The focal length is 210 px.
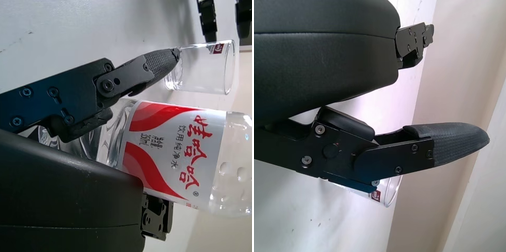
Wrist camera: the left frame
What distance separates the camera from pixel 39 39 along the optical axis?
0.133m

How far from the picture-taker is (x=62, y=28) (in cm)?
14.5

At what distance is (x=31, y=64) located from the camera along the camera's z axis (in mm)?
132

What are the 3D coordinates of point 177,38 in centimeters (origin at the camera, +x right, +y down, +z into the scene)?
(7.3, -12.5, 29.2)

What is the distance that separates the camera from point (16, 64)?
125mm

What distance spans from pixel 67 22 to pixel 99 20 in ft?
0.113

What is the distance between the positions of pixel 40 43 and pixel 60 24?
0.073 ft

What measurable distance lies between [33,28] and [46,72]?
0.028m

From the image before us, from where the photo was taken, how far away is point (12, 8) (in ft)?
0.383

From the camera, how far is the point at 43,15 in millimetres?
132

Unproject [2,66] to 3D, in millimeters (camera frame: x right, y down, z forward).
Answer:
(-71, -34, 118)

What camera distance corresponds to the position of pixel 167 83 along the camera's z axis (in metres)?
0.285

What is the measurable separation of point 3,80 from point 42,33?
0.040 meters

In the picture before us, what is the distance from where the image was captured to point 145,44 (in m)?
0.231

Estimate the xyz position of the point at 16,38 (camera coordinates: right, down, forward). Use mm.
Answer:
(-64, -52, 122)

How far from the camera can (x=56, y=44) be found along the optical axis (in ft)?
0.471
